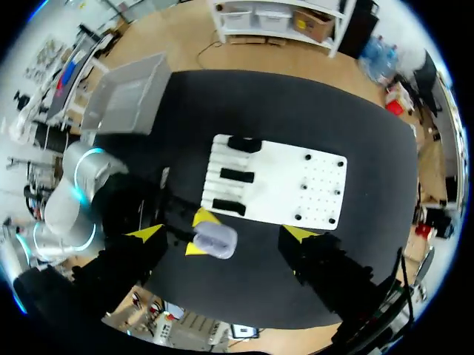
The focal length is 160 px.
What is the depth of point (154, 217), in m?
0.19
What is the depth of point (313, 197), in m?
0.28
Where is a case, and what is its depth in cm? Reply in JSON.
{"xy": [215, 239], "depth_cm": 16.8}
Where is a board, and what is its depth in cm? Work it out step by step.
Location: (281, 186)
Opposite edges: (268, 222), (282, 143)
Size in pixels = sqrt((282 - 268)^2 + (222 - 143)^2) = 80 px
True size ≈ 16.0 cm
Depth = focal length * true size / size in pixels = 160 * 16.0 / 80 = 32.0 cm
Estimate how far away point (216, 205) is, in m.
0.29
